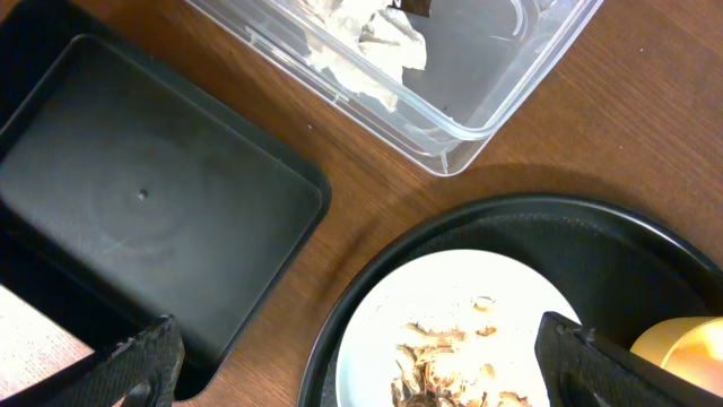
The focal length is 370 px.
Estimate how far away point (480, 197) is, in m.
0.299
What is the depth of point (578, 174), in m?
0.303
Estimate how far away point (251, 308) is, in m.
0.287
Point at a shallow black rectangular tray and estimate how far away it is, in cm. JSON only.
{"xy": [164, 207], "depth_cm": 29.3}
